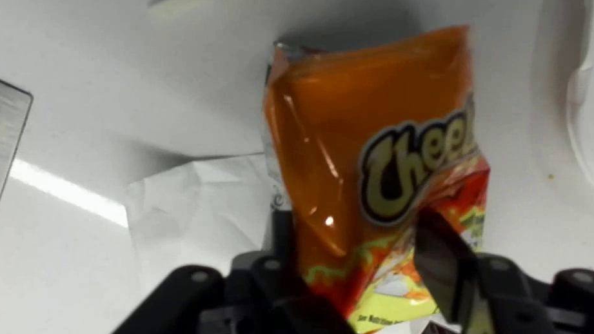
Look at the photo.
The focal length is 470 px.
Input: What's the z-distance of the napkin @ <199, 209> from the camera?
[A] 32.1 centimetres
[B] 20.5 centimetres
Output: [B] 20.5 centimetres
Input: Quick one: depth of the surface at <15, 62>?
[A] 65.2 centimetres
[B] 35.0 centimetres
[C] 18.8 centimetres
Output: [C] 18.8 centimetres
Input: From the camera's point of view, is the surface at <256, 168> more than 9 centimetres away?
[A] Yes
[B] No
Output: [A] Yes
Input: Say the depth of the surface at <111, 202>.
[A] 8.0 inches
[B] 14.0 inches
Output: [A] 8.0 inches
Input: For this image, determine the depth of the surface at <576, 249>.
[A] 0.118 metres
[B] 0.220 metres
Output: [B] 0.220 metres
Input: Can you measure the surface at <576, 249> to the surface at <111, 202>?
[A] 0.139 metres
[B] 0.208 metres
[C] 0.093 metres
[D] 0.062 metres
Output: [B] 0.208 metres
